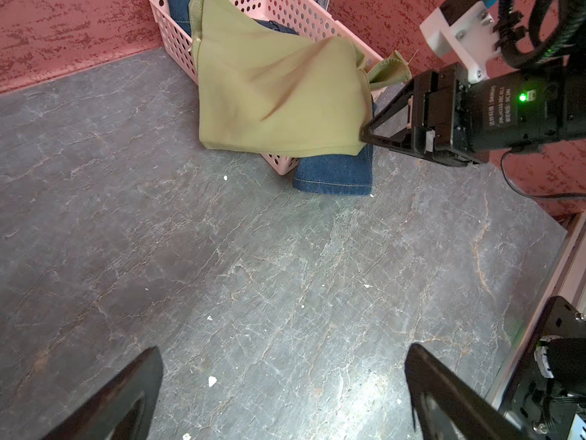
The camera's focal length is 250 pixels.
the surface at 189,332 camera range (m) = 0.275
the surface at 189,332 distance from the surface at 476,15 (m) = 0.398
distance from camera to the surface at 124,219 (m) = 0.307
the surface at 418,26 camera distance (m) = 0.534
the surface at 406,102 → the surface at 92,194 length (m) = 0.384
